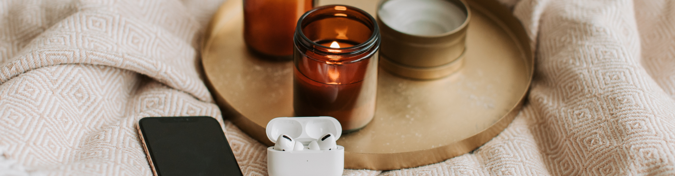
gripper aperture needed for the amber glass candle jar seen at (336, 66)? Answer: about 7.0cm
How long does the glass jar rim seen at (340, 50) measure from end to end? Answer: about 6.6cm
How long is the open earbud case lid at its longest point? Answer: about 6.3cm
